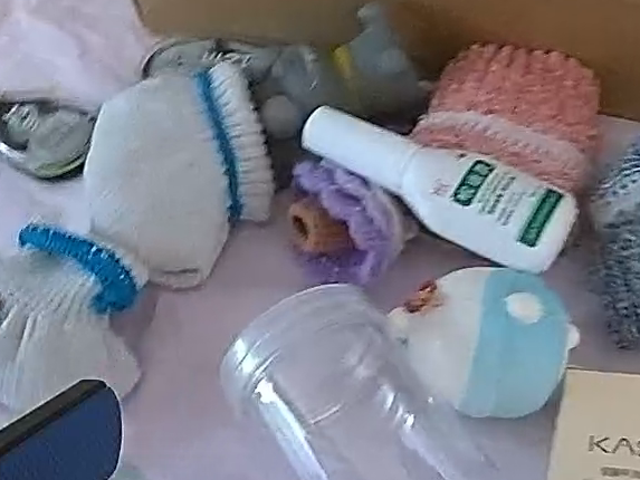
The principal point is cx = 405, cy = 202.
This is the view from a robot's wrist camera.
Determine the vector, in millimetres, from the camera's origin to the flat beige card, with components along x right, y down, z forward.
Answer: (62, 76, 216)
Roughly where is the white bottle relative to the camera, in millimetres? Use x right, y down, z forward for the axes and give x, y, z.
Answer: (20, -3, 258)
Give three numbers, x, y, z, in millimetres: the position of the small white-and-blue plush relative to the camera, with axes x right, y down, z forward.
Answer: (30, 39, 228)
